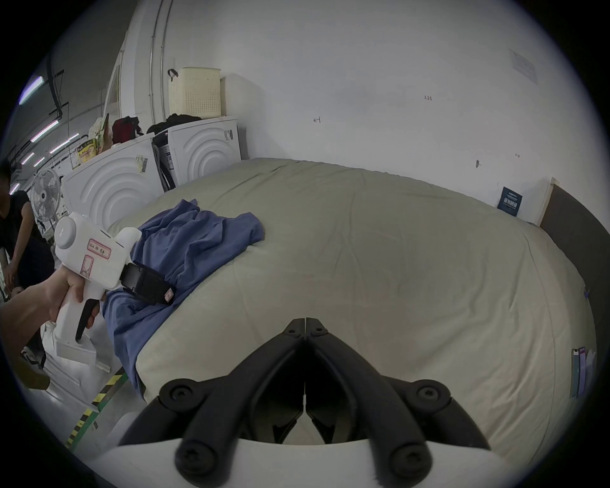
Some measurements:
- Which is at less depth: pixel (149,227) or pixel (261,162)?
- Looking at pixel (149,227) and pixel (261,162), what sits nearer the lens is pixel (149,227).
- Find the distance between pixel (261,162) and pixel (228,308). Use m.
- The actual distance between pixel (261,162) and pixel (228,308) is close to 0.970 m.
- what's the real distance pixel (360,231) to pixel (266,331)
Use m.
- The straight-line distance between pixel (360,231) and pixel (266,331) is 0.271 m.
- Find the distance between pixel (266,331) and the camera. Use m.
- From the viewpoint of this photo, pixel (266,331) is 0.208 m away.
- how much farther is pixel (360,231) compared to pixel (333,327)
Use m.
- How much farther pixel (360,231) is than pixel (333,327) from the camera: 0.163 m.
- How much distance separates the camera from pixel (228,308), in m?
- In this image, the depth of pixel (228,308) is roughly 0.234 m.
